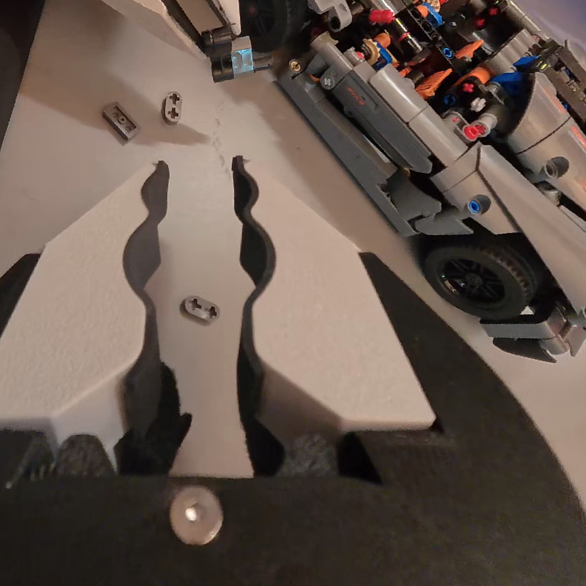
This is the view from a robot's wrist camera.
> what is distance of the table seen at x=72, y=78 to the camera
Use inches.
I'd say 6.4 in.
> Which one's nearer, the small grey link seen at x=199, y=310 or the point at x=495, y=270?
The small grey link seen at x=199, y=310 is closest.
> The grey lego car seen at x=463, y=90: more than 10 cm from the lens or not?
Yes
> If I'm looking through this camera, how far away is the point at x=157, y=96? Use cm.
18.3 cm from the camera.
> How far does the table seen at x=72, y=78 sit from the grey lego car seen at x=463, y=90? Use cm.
Approximately 17.1 cm.
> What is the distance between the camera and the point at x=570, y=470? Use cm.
I'd say 27.1 cm.
